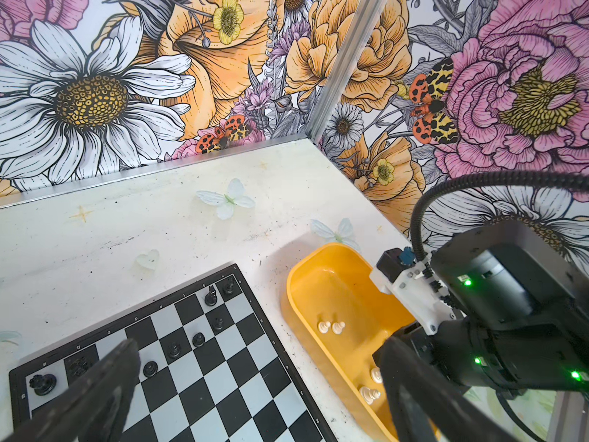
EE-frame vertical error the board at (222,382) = Down: 226 mm
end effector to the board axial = 126 mm
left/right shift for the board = Left: 45 mm
